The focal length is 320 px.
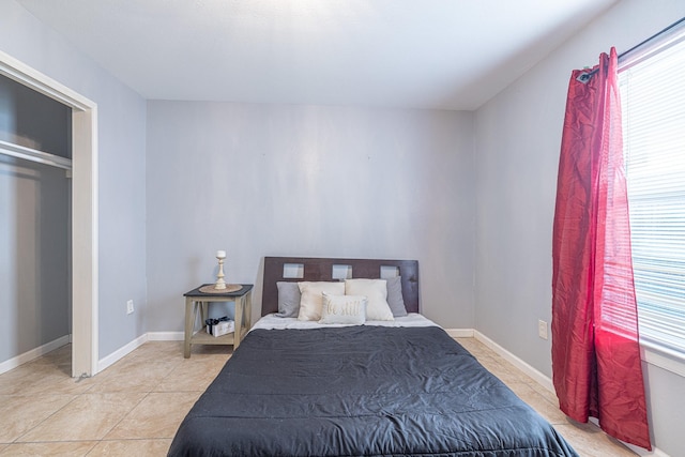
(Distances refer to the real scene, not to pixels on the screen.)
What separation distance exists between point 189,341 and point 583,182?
3.24 meters

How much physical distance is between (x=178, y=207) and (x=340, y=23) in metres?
2.40

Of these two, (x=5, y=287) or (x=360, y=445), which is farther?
(x=5, y=287)

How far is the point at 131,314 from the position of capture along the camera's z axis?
3.10 metres

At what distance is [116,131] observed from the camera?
2887 mm

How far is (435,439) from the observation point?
129 cm

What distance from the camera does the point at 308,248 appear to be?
341 centimetres

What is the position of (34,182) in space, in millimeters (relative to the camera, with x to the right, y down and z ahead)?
(-2836, -424, 2963)

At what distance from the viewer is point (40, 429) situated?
1.88m

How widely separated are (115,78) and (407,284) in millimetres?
3347

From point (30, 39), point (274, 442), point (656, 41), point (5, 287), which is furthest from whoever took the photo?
point (5, 287)

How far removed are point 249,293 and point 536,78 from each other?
3.20 m

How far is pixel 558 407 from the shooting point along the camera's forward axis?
2.13 meters

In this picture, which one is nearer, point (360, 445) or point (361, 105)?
point (360, 445)

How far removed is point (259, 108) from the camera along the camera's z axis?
11.2 ft

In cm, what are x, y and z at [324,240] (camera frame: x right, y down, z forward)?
(-19, 13, 342)

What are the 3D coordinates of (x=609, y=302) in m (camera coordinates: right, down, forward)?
(1.47, 0.41, 1.77)

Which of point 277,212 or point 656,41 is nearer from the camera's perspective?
point 656,41

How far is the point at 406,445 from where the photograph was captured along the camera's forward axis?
1.26 metres

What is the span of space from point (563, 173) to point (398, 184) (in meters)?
1.65

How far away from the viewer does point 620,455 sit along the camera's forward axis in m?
1.67

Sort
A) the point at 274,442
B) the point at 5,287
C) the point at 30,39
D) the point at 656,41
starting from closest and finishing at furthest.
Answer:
1. the point at 274,442
2. the point at 656,41
3. the point at 30,39
4. the point at 5,287

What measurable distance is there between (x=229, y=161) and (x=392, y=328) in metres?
2.33
